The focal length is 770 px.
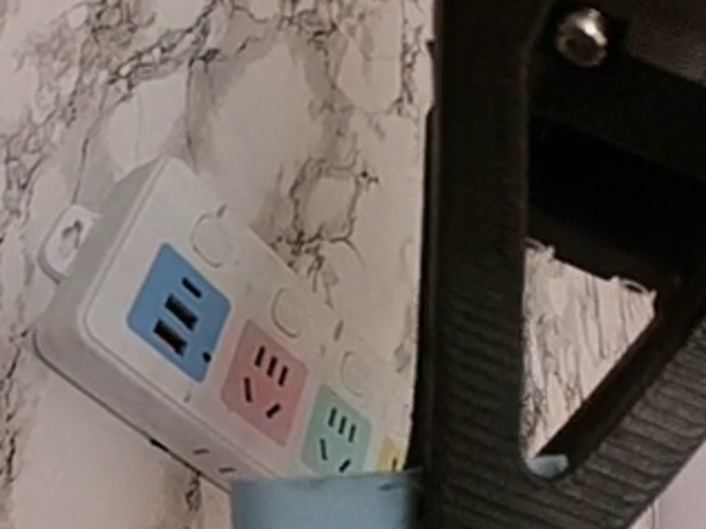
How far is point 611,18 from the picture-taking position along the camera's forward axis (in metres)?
0.081

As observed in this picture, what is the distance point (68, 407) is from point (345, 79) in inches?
9.99

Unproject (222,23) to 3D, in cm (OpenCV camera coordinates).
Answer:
(-6.0, -11.2, 34.2)

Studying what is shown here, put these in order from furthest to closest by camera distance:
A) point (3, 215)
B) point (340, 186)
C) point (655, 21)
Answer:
point (340, 186), point (3, 215), point (655, 21)

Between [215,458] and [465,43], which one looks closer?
[465,43]

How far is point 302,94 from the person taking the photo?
1.243 feet

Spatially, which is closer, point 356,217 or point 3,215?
point 3,215

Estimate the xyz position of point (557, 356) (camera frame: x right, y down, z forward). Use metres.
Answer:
(0.153, 0.069, 0.560)

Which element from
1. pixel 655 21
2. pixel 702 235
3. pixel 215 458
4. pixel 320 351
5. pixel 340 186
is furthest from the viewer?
pixel 340 186

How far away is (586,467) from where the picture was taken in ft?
0.255

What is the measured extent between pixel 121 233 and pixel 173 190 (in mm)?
27

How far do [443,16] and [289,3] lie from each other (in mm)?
330

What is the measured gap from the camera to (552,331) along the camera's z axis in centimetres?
56.3

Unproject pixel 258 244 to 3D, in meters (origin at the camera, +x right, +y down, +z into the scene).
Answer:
(-0.034, -0.007, 0.276)

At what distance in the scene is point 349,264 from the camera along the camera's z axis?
0.374 meters

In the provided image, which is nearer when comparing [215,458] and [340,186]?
[215,458]

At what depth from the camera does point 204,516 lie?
10.29 inches

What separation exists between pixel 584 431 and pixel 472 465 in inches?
0.52

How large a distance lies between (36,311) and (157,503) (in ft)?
0.250

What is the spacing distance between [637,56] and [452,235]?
3.0 cm

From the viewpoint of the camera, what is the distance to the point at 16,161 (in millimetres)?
235

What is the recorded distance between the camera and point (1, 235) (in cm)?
22.5

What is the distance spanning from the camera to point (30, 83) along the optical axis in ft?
0.810
